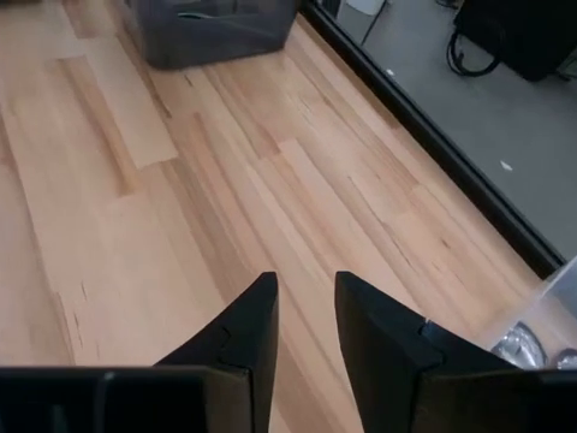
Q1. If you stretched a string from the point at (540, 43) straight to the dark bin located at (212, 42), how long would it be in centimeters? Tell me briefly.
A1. approx 217.1 centimetres

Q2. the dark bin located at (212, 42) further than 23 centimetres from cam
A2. Yes.

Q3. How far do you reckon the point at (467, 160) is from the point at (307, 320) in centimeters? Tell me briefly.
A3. Estimated: 25.3 centimetres.

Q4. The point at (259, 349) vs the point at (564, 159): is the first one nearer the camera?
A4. Yes.

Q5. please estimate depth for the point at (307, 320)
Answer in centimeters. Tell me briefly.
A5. I'd say 30.4 centimetres.

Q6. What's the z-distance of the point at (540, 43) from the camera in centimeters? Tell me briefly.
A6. Around 199.2 centimetres.

